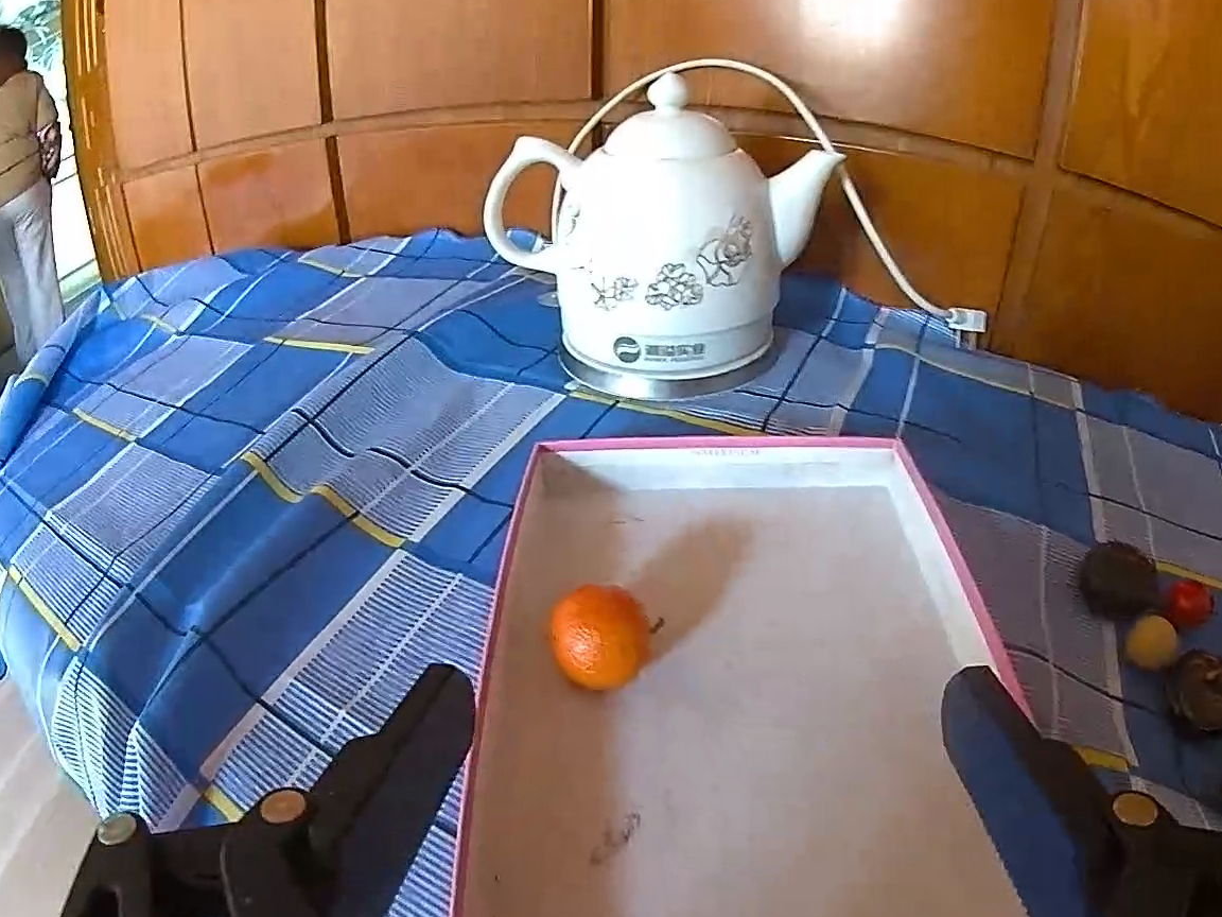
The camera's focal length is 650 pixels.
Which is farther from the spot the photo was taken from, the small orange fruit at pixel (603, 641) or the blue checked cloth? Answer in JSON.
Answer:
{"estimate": "blue checked cloth"}
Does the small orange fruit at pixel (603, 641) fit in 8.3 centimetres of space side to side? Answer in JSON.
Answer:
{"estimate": true}
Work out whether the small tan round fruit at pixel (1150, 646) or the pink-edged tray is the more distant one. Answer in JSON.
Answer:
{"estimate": "small tan round fruit"}
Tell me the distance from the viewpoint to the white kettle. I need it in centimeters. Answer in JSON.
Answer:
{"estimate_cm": 35.9}
